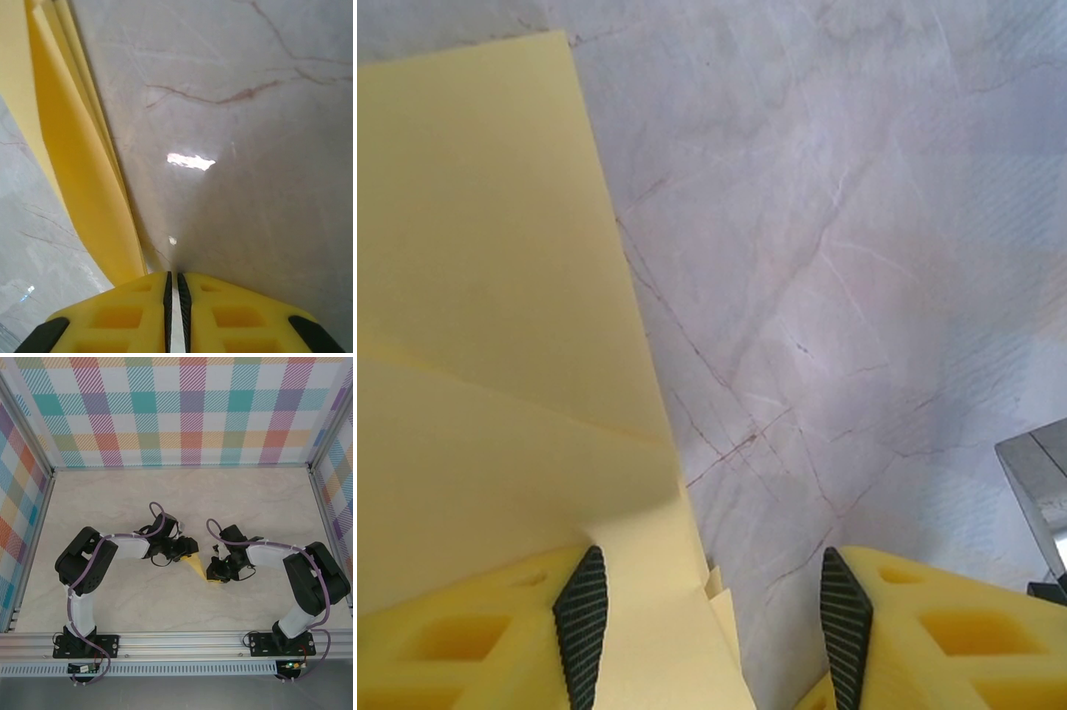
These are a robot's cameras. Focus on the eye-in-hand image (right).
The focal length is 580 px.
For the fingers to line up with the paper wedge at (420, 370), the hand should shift 3.5 cm to the left.
